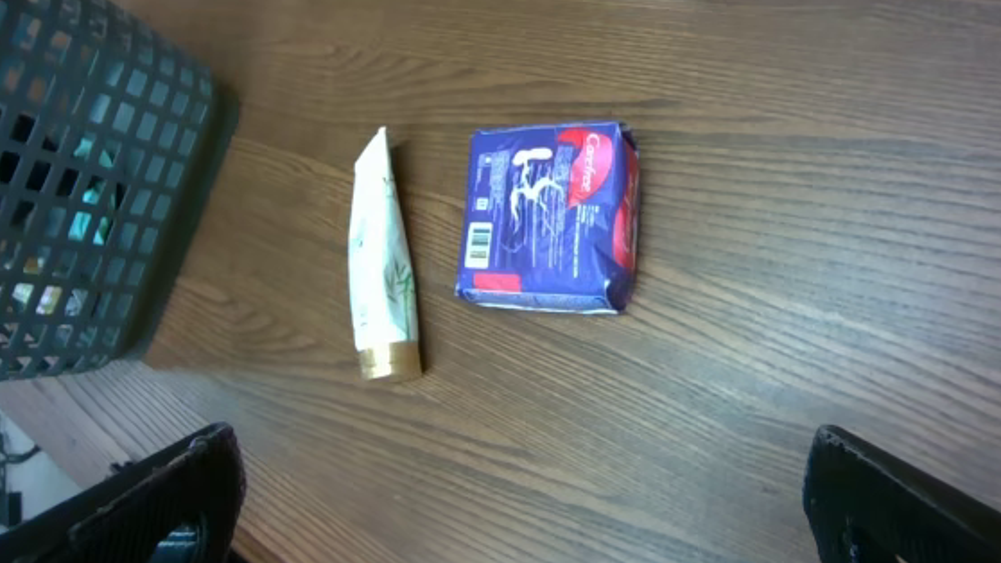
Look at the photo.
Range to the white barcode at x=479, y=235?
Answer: 422 millimetres
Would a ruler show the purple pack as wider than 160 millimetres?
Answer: No
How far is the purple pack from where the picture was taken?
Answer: 392 millimetres
